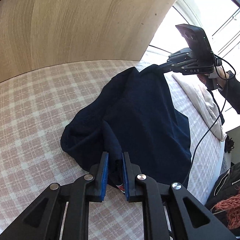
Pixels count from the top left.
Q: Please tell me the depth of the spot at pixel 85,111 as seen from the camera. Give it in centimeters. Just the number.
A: 22.4
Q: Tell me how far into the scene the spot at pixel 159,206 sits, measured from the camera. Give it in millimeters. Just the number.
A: 45
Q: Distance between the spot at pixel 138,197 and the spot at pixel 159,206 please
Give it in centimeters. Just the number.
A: 1.7
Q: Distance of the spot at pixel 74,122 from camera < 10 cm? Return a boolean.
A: False
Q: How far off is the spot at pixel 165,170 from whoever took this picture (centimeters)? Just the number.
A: 22.2
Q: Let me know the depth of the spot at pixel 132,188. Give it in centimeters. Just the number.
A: 6.5
